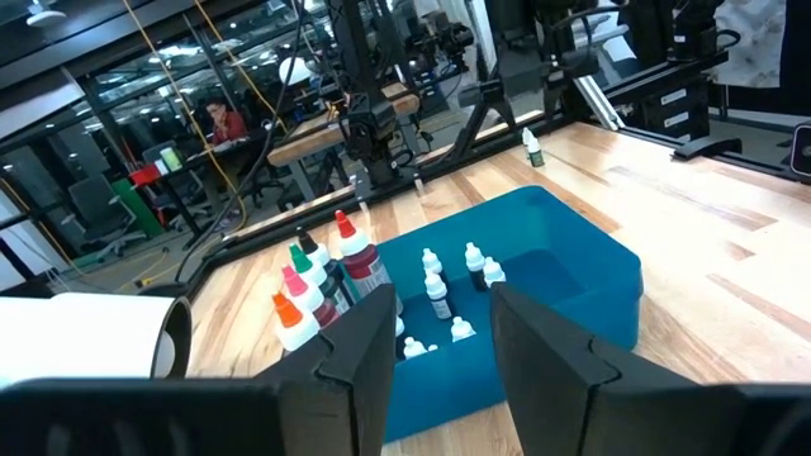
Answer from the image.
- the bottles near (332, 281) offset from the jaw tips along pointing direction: 23 cm
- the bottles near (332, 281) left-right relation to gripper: Left
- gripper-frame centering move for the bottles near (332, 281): Left by 8 cm; down by 11 cm
